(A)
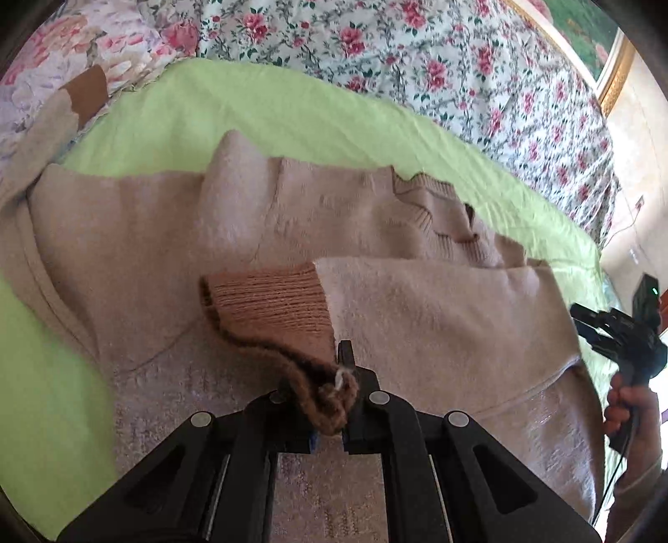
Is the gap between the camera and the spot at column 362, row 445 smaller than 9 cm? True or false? True
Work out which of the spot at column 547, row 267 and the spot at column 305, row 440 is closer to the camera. It's the spot at column 305, row 440.
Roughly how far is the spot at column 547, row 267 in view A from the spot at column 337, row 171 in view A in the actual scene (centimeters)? About 34.8 cm, straight-line.
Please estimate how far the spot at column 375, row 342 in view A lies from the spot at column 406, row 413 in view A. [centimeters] I get 7.4 cm.
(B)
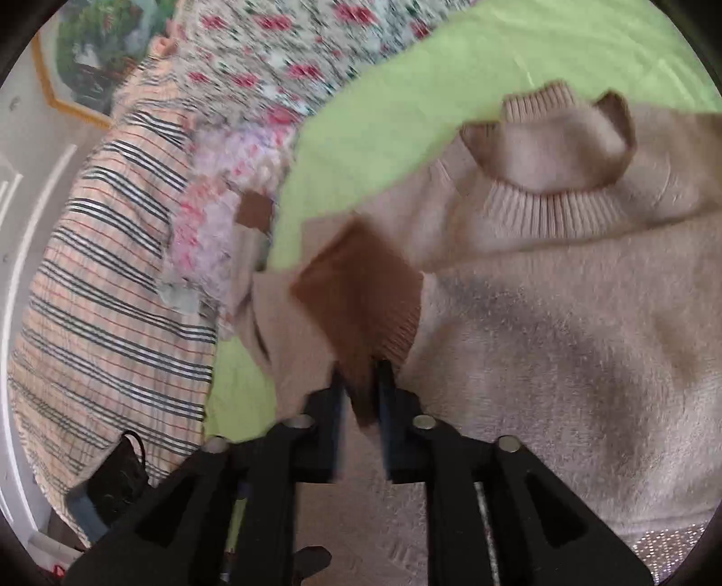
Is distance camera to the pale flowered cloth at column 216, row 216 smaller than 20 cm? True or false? False
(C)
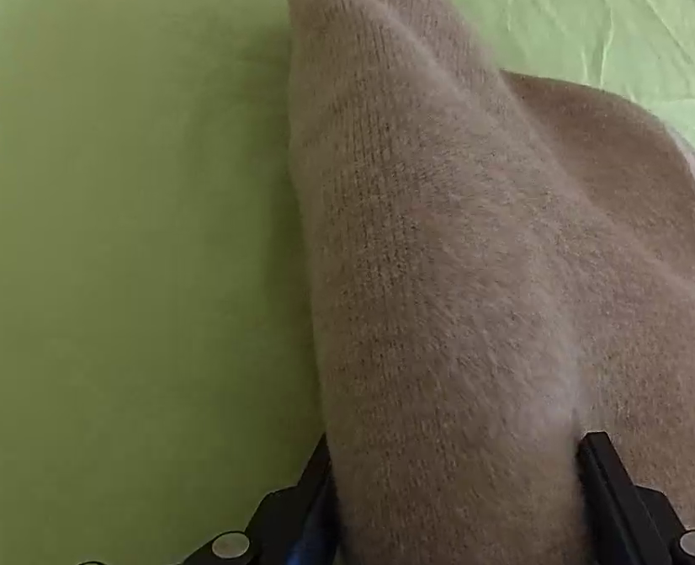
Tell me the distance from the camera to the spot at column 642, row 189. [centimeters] I'd estimate 17.0 cm.
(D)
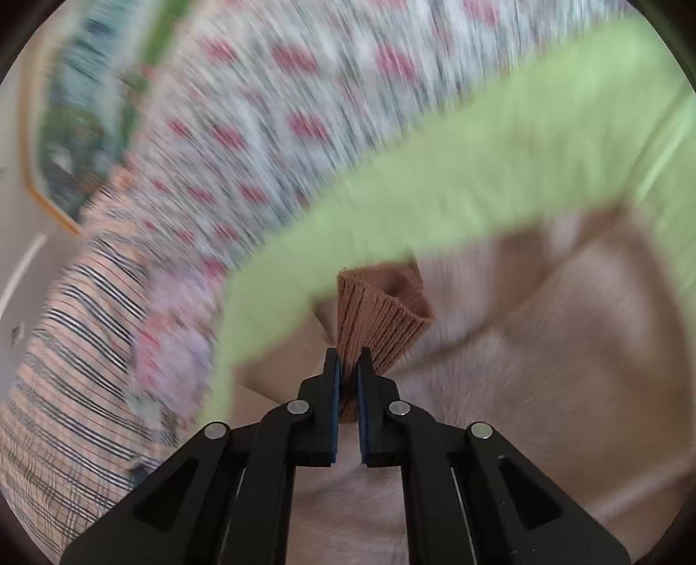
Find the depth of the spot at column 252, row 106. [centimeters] The camera is 29.2 cm from the spot at column 252, row 106.
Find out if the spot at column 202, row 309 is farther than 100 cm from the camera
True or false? False
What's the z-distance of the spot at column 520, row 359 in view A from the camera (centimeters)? Around 19.3 cm.
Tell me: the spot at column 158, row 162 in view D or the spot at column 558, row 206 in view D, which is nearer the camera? The spot at column 558, row 206 in view D is nearer the lens.
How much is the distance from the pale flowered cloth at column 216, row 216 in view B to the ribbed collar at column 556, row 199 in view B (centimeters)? Looks like 52.9 cm.
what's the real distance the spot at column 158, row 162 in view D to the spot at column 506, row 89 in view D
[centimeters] Close to 56.2 cm.
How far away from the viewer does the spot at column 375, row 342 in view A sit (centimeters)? It's roughly 14.3 cm from the lens.
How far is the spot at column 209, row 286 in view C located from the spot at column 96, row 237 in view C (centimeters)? roughly 4.0 cm
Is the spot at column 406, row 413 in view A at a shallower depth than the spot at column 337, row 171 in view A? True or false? True
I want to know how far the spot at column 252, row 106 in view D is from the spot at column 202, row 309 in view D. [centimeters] Just about 47.5 cm.
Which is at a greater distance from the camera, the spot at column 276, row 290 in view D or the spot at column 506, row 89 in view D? The spot at column 276, row 290 in view D is farther.
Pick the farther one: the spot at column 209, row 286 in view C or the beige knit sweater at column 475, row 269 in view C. I'd go with the spot at column 209, row 286 in view C.
